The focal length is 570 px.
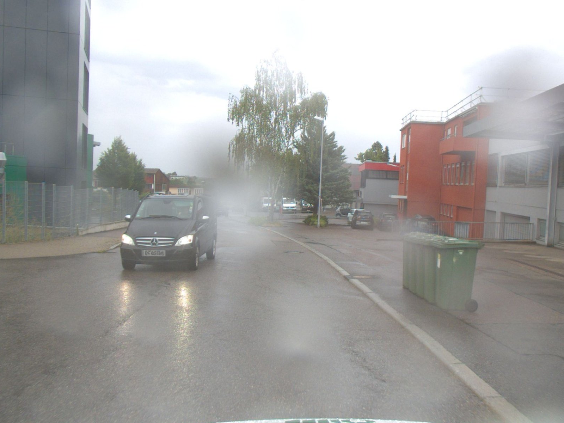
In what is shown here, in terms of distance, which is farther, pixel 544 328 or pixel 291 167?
pixel 291 167

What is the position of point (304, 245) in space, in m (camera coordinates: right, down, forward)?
(0.92, 1.37, 23.69)

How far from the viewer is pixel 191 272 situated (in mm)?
14277

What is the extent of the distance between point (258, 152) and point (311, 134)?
182 inches

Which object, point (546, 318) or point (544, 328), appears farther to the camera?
point (546, 318)

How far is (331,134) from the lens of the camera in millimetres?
51694

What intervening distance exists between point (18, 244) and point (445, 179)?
4002cm

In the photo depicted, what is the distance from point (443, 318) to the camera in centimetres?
813

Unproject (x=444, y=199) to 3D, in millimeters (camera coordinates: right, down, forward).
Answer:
(14562, -1054, 50474)

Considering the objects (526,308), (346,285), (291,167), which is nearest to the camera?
(526,308)

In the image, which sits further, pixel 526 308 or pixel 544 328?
pixel 526 308

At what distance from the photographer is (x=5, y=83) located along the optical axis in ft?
118

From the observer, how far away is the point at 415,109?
52192mm

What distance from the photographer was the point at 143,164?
7680 cm

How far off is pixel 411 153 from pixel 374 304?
146 ft

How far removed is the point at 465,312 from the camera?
866 centimetres

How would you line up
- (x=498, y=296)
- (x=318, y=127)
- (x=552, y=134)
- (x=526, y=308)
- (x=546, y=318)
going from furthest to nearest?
(x=318, y=127) → (x=552, y=134) → (x=498, y=296) → (x=526, y=308) → (x=546, y=318)

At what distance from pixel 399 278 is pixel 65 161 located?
30.0 m

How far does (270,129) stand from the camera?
5073 cm

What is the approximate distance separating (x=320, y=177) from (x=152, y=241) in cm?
3619

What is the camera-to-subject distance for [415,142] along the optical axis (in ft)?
172

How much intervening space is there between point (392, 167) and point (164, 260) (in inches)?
2105

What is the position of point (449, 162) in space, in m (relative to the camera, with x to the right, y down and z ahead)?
(14.64, -4.08, 49.24)
